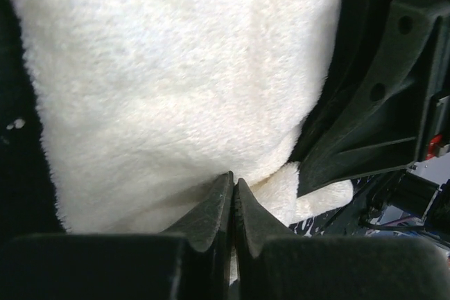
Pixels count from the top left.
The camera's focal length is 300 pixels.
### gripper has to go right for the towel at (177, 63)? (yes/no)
No

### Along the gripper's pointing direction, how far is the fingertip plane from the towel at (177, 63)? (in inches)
Approx. 0.3 inches

